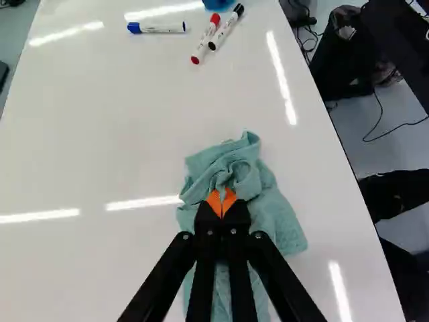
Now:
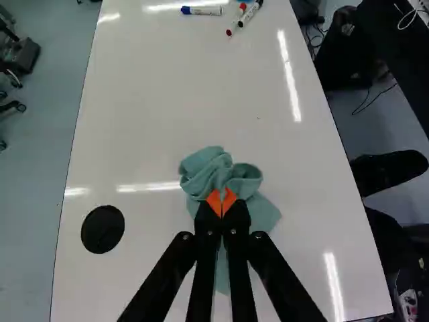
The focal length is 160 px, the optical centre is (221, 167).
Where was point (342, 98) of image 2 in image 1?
[342, 107]
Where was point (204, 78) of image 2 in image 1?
[158, 134]
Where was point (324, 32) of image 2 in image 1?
[319, 35]
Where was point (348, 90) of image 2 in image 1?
[347, 97]
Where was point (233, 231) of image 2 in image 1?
on the gripper
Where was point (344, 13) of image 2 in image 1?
[340, 14]
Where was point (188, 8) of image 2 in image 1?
[137, 25]
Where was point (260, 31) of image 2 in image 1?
[241, 54]
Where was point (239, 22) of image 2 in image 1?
[210, 43]
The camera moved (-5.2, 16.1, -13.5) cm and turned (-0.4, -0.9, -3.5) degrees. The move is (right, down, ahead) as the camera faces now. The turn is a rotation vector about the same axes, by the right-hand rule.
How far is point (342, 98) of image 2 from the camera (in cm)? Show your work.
Match in image 1: (342, 107)
Lens distortion: small
Without the rotation = (342, 107) rotated by (0.4, 0.9, 3.5) degrees = (350, 113)
Parallax in y = 113 - 98 = 15 px
Pixels from centre = 113 - 167 = -54 px
Depth = (focal length * move down - pixels from centre * move ahead) / parallax = (160 * 16.1 - (-54) * (-13.5)) / 15 = (2576 - 729) / 15 = 1847 / 15 = 123.1 cm
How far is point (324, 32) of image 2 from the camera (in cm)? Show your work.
Match in image 1: (319, 35)
Lens distortion: small
Without the rotation = (319, 35) rotated by (0.4, 0.9, 3.5) degrees = (331, 38)
Parallax in x = 331 - 324 = 7 px, too small to triangulate
Depth by eye ~ 142.7 cm
